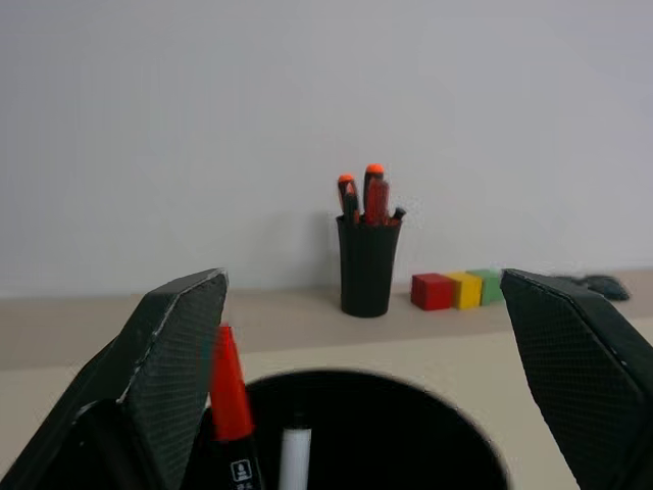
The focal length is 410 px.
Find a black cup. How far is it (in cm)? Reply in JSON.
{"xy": [368, 300], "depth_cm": 50.1}
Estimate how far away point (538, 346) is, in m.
0.084
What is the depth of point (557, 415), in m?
0.077
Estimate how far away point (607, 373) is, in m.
0.063
